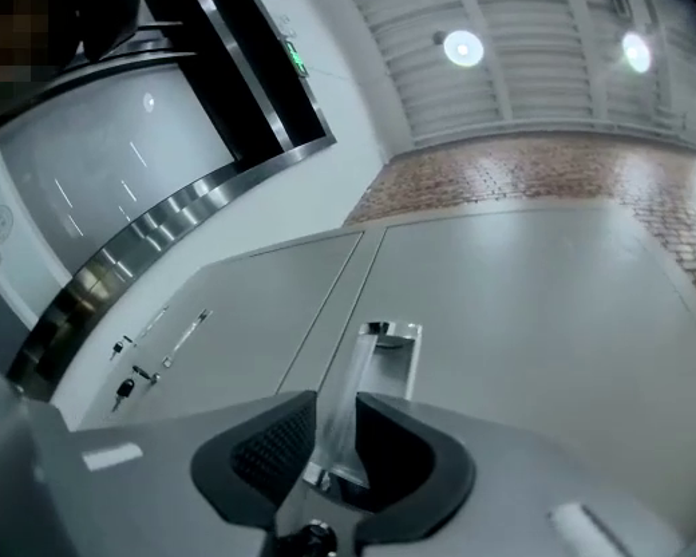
Q: the depth at pixel (166,188)?
A: 668 mm
Q: the depth at pixel (214,308)?
A: 276 mm
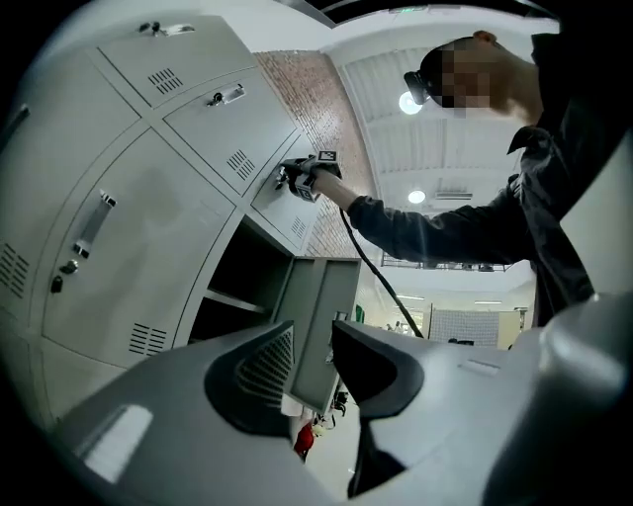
Q: the depth at pixel (264,209)?
A: 419 mm
Q: the depth at pixel (226,130)?
A: 282 mm
